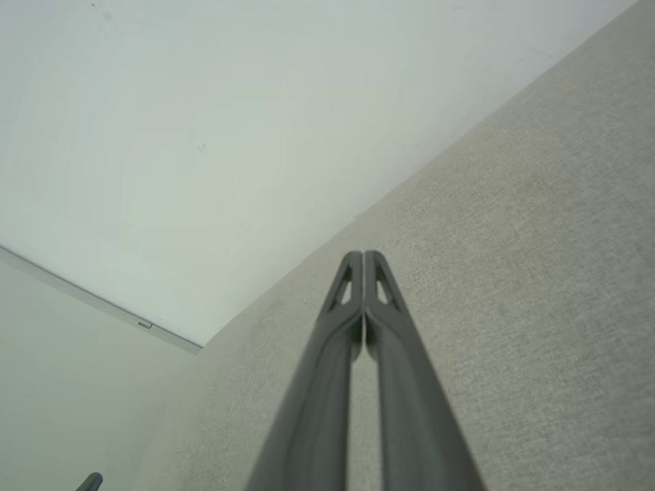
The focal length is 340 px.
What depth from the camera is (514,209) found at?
25.5 cm

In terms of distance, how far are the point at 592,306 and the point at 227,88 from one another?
65.5 centimetres

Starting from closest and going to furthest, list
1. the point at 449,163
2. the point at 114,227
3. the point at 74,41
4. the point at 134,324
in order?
the point at 449,163 → the point at 74,41 → the point at 114,227 → the point at 134,324

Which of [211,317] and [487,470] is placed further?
[211,317]

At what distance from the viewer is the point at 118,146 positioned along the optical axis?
0.739 meters

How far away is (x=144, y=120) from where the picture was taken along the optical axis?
2.285 ft

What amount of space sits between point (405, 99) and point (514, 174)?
360mm

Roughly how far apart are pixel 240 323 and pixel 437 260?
442 mm

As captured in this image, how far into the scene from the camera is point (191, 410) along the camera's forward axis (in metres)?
0.540

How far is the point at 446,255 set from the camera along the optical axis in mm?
284

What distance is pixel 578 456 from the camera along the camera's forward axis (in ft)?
0.469

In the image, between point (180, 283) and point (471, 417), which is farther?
point (180, 283)

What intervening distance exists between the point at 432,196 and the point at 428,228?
0.054 metres

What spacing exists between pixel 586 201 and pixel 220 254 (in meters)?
0.806

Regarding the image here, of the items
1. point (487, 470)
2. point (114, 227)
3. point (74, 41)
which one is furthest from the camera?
point (114, 227)

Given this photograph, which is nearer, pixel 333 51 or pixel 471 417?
pixel 471 417

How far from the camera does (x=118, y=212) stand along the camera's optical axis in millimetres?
848

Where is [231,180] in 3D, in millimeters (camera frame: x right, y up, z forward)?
(-206, 142, 743)

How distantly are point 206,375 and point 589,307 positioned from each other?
578 mm

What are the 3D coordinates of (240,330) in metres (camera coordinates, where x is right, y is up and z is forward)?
(-0.150, -0.147, 0.598)

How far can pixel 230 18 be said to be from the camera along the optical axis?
1.847 feet

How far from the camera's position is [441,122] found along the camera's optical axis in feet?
1.944

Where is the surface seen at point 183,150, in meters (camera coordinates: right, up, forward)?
(-0.300, 0.200, 0.722)
